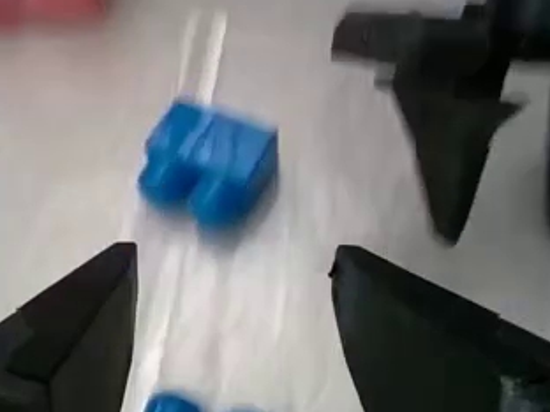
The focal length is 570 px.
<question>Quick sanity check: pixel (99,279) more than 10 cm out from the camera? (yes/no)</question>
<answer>no</answer>
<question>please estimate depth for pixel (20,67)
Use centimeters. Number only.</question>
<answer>38.5</answer>
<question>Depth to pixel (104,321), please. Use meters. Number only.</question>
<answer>0.077</answer>
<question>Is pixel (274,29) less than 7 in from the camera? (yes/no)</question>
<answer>no</answer>
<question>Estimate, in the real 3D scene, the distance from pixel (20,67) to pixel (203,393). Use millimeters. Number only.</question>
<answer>267</answer>
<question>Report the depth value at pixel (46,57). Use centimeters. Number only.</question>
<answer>38.9</answer>
